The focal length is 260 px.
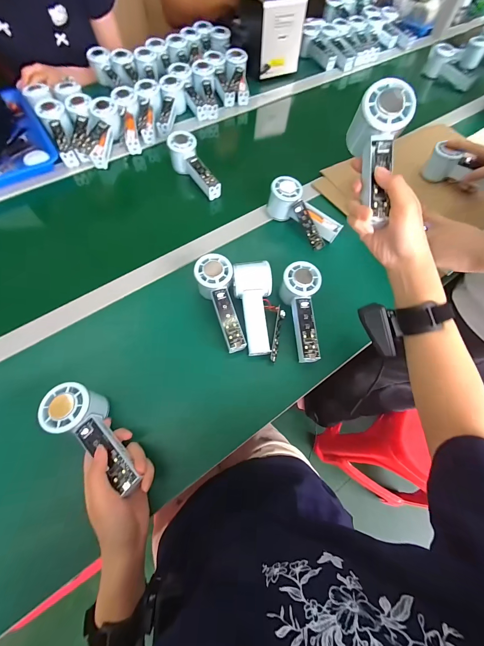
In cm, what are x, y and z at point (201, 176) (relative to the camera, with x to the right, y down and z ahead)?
(-8.2, -29.6, 52.2)

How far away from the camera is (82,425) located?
305 millimetres

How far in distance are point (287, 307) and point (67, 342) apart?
0.356 meters

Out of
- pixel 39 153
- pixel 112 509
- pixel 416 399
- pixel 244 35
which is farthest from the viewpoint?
pixel 244 35

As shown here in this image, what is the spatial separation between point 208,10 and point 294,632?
4.388 ft

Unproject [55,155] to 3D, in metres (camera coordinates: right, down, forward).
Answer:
(-0.386, -0.347, 0.534)

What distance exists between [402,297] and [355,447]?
0.670 m

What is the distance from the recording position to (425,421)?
1.068ft

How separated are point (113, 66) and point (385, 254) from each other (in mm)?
829

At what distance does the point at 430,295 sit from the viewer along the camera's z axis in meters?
0.303

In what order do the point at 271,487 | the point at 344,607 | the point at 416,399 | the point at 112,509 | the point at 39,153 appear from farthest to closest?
1. the point at 39,153
2. the point at 271,487
3. the point at 416,399
4. the point at 112,509
5. the point at 344,607

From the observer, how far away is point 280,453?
50.3cm

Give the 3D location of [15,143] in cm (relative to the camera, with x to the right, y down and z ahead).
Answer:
(-51.0, -40.4, 57.9)

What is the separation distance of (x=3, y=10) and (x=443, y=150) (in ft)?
3.488

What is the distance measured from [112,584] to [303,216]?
56.3 cm

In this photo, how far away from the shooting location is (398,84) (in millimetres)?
287

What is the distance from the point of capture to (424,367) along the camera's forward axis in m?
0.320

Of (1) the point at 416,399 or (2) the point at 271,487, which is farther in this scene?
(2) the point at 271,487

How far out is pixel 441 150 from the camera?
0.522 meters

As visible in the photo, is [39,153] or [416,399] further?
[39,153]

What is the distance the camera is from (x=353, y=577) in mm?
217

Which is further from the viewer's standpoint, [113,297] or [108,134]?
[108,134]

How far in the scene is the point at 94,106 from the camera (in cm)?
55.7
